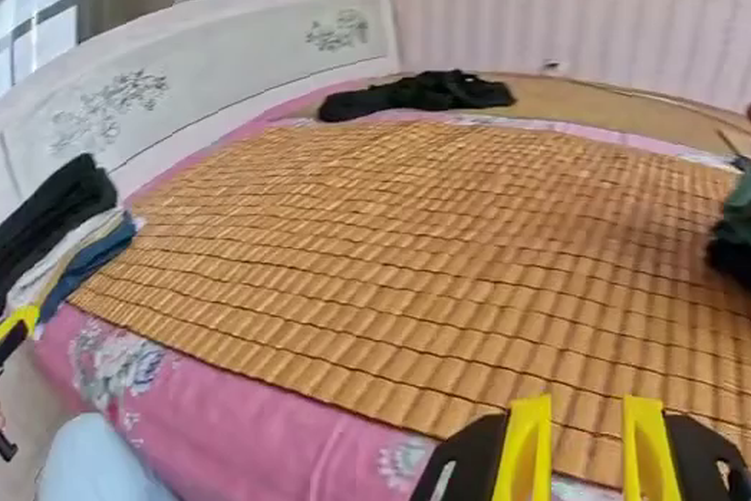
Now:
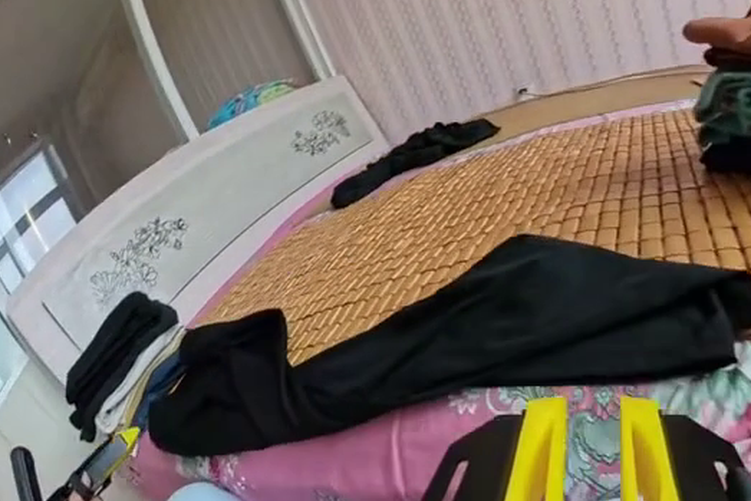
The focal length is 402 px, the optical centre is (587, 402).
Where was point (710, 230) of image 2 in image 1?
[690, 349]
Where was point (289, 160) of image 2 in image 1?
[296, 48]
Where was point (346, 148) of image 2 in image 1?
[357, 55]
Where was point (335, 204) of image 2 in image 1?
[320, 115]
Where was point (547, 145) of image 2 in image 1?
[558, 148]
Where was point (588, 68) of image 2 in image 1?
[625, 70]
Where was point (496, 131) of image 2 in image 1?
[511, 102]
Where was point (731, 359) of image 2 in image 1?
out of view
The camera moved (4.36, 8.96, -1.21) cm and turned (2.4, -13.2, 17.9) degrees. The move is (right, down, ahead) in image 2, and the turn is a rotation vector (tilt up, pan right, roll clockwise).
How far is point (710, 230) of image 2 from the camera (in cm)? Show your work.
Match in image 1: (690, 349)
Lens distortion: too large to triangulate
Estimated depth ≈ 36.1 cm
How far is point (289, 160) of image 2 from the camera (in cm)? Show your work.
Match in image 1: (296, 48)
Lens distortion: too large to triangulate
Estimated depth ≈ 116.2 cm
